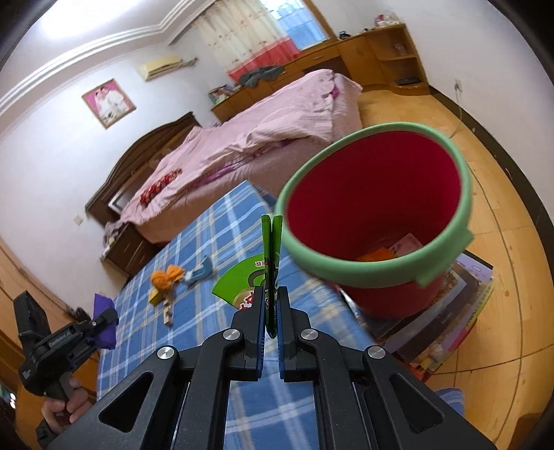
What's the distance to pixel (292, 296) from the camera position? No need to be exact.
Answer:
Pixel (292, 296) sits about 20 centimeters away.
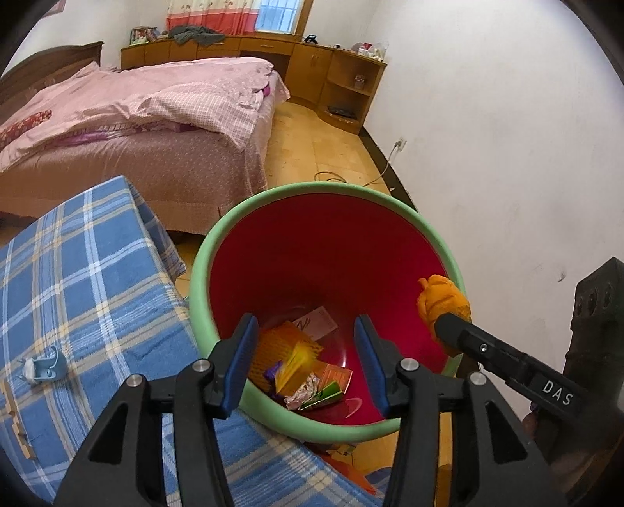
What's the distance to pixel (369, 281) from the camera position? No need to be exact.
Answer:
Pixel (369, 281) sits about 33 centimeters away.
